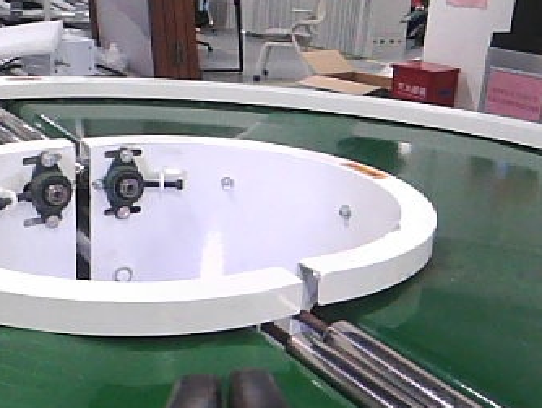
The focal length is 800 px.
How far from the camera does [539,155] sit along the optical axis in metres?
1.47

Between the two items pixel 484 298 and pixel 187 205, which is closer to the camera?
pixel 484 298

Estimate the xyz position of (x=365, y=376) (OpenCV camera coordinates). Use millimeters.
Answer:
(76, 138, 646)

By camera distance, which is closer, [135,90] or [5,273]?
[5,273]

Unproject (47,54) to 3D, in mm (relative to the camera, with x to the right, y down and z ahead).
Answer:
(-554, -373, 1988)

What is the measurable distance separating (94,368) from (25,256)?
517 millimetres

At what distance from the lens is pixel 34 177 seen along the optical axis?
1083mm

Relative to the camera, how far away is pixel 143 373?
2.020ft

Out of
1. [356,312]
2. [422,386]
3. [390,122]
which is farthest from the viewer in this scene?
[390,122]

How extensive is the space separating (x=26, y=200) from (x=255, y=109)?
2.431 ft

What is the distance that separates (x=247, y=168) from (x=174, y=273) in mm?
198

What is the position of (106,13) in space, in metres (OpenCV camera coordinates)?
(-0.481, -0.557, 2.355)

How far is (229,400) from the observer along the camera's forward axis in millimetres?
105

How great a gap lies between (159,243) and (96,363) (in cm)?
59.6

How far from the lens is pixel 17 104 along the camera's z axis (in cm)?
155.7

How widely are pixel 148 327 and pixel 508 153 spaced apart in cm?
97.6

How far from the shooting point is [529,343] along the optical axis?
0.73m

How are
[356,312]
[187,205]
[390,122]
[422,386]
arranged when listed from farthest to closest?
1. [390,122]
2. [187,205]
3. [356,312]
4. [422,386]

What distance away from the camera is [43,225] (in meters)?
1.11

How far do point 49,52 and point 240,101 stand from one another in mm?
575

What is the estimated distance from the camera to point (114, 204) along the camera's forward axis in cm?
117.2

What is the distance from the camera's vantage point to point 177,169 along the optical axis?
119.8cm
